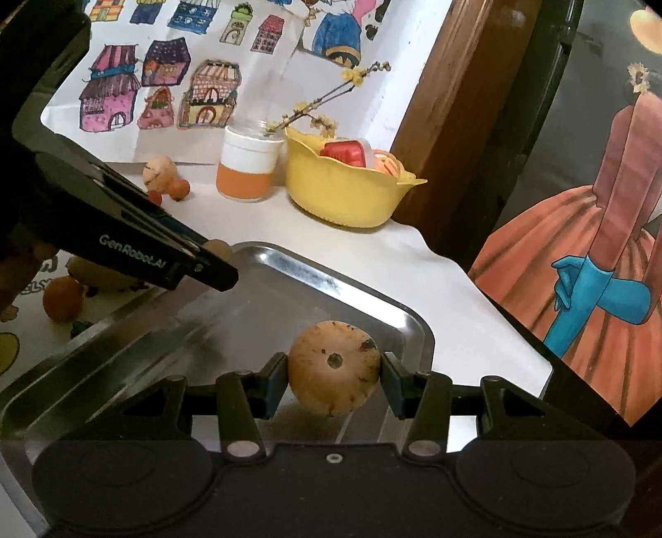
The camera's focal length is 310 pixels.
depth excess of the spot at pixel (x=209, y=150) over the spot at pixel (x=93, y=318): 22.1 cm
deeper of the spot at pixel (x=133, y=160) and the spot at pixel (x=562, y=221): the spot at pixel (x=562, y=221)
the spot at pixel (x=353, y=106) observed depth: 50.1 cm
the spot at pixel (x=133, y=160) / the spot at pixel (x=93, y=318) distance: 25.2 cm
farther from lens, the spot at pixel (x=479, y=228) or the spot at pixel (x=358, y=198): the spot at pixel (x=479, y=228)
